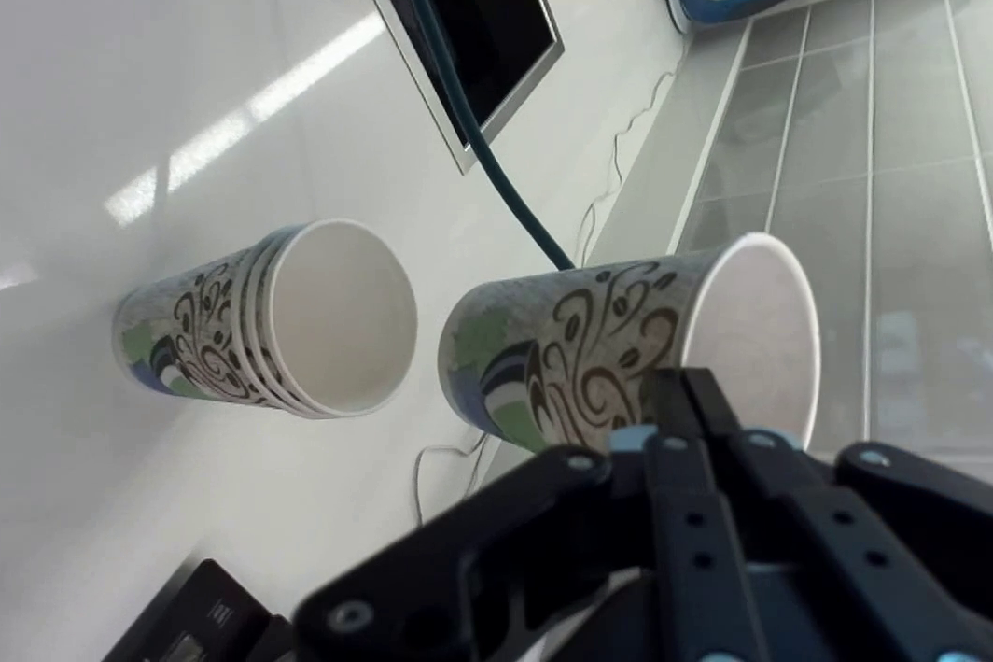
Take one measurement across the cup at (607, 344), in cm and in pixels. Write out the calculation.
Real size: about 13.5 cm
Edges: (439, 350), (818, 337)
Size in the image = sqrt((818 - 439)^2 + (350 - 337)^2) = 379 px
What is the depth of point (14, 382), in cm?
29.9
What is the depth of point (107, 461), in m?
0.330
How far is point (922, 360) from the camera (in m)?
0.558
